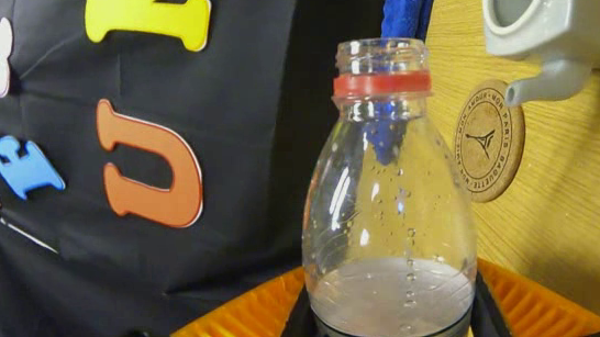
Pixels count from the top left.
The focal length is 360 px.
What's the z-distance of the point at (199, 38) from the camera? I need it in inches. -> That's 22 in.
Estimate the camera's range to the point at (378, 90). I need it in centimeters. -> Maybe 9 cm.
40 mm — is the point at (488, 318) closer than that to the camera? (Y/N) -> N
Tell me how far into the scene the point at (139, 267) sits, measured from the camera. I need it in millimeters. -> About 786 mm from the camera.
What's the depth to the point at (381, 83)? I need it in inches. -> About 4 in.
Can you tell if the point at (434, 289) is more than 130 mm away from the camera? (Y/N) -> N
